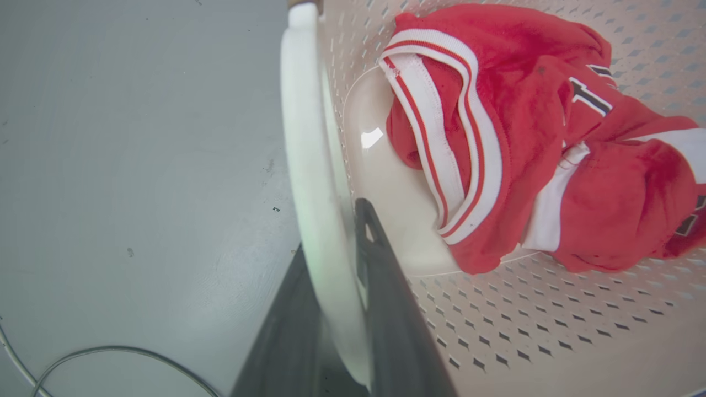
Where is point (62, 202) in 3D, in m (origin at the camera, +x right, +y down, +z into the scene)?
(-0.451, 0.020, 0.399)

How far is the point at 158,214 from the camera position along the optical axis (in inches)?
15.77

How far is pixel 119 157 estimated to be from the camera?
403 millimetres

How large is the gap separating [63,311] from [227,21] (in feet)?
1.712

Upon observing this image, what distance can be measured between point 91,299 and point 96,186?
0.175 m

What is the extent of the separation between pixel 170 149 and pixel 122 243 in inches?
6.41

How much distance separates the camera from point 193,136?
15.93 inches

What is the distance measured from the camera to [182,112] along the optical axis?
40.5 centimetres

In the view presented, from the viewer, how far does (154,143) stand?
1.334 ft

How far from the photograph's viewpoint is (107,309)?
385mm

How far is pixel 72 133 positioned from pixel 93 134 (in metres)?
0.034

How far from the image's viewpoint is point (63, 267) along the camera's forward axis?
39.9 cm

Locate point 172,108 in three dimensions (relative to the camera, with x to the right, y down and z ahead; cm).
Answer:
(-27.3, -12.3, 40.5)

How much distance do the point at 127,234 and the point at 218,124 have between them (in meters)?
0.219

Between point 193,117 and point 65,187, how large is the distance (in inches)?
9.11

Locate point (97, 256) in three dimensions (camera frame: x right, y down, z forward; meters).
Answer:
(-0.393, 0.103, 0.401)

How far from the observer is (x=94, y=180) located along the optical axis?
40.2cm

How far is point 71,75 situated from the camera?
0.395 m
